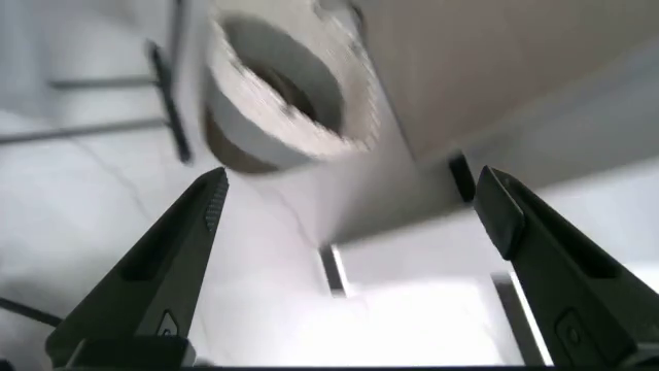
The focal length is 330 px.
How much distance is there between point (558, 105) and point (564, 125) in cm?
6.3

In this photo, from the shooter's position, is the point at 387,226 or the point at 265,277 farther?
the point at 387,226

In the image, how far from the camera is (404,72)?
142.2 cm

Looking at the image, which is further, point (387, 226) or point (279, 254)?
point (387, 226)

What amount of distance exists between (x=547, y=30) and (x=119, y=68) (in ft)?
4.30

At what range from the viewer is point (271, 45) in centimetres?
101.9

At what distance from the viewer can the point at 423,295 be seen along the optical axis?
51.19 inches

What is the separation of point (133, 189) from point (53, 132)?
9.83 inches

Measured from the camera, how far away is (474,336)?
1348mm

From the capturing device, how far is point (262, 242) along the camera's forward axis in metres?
1.09

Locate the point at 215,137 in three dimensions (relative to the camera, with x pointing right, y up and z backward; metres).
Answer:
(-0.329, 0.138, -0.996)

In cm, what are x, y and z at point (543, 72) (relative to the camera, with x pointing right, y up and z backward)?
(67.4, 34.6, -103.2)

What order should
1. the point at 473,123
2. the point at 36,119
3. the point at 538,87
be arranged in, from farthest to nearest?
the point at 473,123, the point at 538,87, the point at 36,119

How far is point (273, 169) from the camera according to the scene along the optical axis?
3.435 ft

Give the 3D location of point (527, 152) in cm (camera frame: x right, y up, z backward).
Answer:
(67.4, 10.7, -111.3)

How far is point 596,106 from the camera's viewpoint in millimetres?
944

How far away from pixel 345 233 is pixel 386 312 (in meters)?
0.32

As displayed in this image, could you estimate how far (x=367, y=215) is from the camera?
130.3 centimetres

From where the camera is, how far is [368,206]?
4.329 ft

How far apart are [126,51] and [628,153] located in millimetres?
1514

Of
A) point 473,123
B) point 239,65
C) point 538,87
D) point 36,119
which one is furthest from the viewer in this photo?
point 473,123

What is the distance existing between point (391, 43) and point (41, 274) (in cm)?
142.8

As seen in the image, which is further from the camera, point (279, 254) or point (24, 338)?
point (279, 254)
